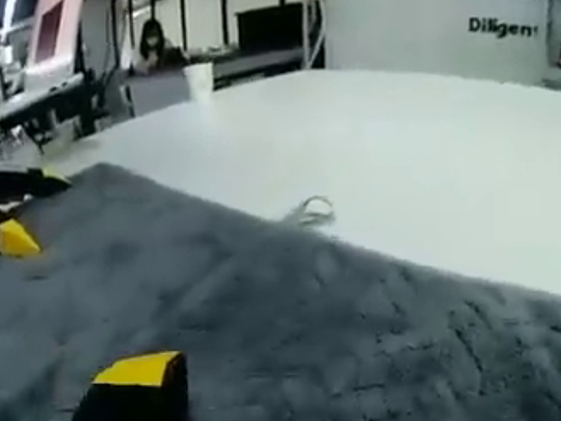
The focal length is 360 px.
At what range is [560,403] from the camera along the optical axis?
94 mm

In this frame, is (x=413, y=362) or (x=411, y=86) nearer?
(x=413, y=362)

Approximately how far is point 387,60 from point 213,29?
9.201ft

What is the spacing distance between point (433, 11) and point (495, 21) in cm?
45.9

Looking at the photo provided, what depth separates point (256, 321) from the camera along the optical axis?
0.176m

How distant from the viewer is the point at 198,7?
14.384 feet

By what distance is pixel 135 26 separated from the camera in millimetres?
5597

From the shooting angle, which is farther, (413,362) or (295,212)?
(295,212)

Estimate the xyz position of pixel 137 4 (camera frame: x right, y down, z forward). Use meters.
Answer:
(-2.797, -3.510, 5.335)

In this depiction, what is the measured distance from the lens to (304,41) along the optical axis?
263.2 centimetres

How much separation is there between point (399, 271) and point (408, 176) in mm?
140

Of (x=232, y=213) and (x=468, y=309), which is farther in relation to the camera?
(x=232, y=213)

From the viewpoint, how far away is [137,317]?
0.189m

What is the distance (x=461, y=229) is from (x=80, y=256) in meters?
0.286

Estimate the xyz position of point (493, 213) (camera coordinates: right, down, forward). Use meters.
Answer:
(0.152, 0.003, 0.227)

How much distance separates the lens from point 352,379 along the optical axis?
0.443 feet

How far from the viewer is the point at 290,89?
79.5 cm

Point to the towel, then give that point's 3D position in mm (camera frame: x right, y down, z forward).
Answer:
[375,319], at (43, 52, 162)
